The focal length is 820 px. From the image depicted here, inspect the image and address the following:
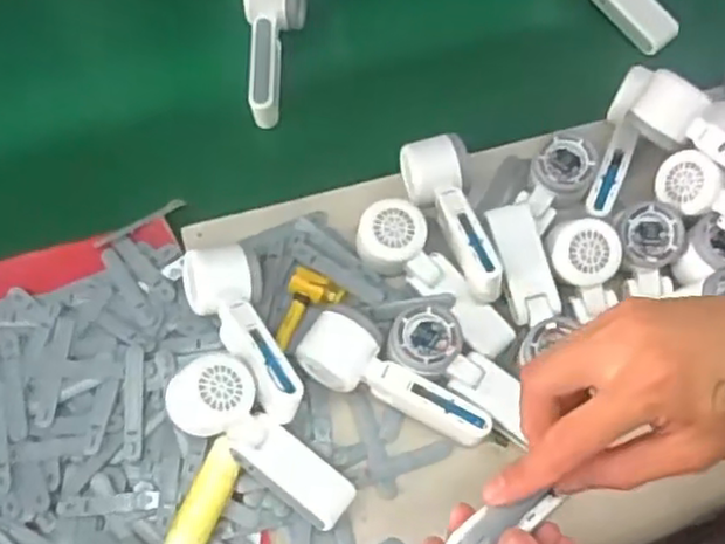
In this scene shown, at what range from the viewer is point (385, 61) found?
2.915ft

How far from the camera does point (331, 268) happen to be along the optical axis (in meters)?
0.726

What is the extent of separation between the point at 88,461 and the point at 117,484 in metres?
0.032

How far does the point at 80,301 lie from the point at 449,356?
1.062 feet

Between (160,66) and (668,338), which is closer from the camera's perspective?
(668,338)

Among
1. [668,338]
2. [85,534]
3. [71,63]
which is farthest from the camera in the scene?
[71,63]

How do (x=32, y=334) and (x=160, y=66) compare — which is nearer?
(x=32, y=334)

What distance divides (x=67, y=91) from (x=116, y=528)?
0.442 m

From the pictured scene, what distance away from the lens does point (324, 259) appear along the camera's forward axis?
0.729m

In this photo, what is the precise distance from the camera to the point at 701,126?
688 millimetres

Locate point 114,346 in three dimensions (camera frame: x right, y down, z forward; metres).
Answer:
(-0.208, 0.064, 0.699)

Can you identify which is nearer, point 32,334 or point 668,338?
point 668,338

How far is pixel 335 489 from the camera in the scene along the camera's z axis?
25.04 inches

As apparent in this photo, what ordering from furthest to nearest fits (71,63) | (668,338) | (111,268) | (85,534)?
(71,63), (111,268), (85,534), (668,338)

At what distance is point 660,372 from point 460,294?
1.211 ft

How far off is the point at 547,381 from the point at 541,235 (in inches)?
13.99

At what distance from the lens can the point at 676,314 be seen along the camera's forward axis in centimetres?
36.7

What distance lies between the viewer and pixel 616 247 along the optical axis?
68.2cm

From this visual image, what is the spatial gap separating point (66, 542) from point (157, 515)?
0.073 m

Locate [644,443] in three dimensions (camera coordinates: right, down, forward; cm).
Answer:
(12.9, 7.9, 36.2)

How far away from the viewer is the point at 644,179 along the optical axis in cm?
74.0

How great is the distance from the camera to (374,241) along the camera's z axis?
0.693 meters

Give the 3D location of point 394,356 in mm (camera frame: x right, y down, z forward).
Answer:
(27, 69, 659)
